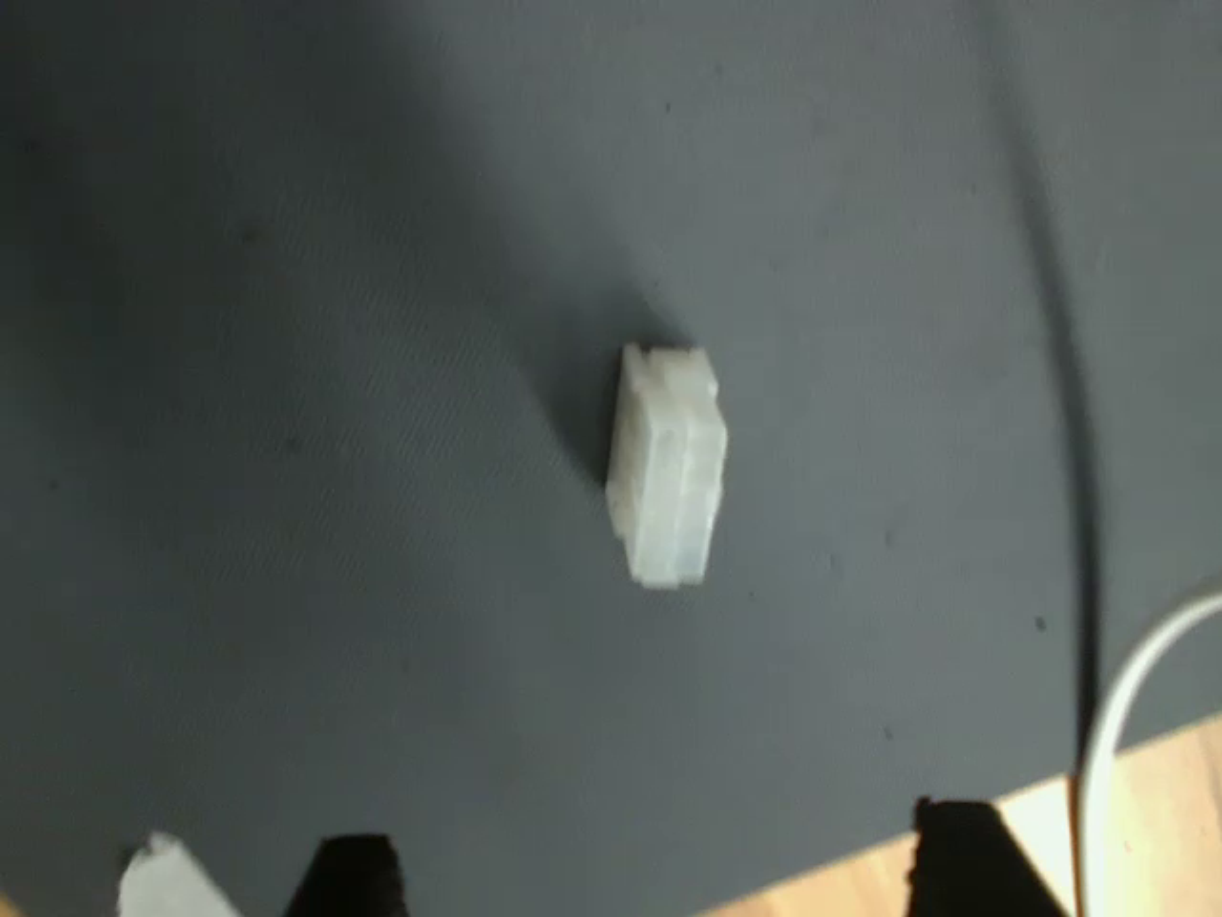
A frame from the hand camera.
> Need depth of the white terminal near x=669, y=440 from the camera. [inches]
6 in
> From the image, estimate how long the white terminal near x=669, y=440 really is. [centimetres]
3 cm
